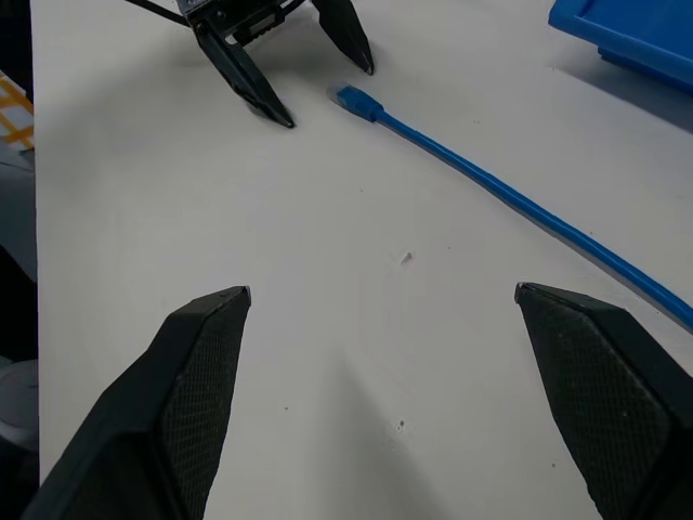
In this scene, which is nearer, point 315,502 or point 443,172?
point 315,502

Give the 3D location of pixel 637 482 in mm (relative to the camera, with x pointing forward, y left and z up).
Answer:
(61, -43, -32)

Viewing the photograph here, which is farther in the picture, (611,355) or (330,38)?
(330,38)

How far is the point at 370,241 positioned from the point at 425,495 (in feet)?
0.329

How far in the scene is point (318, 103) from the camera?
0.806 feet

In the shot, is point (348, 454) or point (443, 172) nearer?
point (348, 454)

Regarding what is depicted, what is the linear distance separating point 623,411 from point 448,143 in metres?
0.162

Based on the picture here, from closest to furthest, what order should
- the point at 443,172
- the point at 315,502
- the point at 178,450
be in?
1. the point at 178,450
2. the point at 315,502
3. the point at 443,172

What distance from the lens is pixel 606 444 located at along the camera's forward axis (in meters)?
0.068

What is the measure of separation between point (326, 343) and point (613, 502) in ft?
0.361

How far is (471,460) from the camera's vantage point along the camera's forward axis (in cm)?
13.2

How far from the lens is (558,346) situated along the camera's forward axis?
0.274 ft

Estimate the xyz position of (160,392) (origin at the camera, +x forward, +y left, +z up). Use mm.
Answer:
(60, 25, -19)

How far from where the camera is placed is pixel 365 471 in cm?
13.9

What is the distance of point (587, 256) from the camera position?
0.160 metres

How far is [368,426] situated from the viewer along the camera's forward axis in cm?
14.6

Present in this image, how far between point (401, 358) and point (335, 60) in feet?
0.634

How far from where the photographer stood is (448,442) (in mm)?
137

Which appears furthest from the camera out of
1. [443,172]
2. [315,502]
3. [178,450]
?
[443,172]

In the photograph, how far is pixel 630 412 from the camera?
0.062 m

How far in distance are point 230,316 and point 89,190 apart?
216 mm

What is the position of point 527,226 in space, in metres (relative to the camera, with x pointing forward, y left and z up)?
(0.174, -0.077, 0.013)

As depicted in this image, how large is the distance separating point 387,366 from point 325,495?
0.154 ft
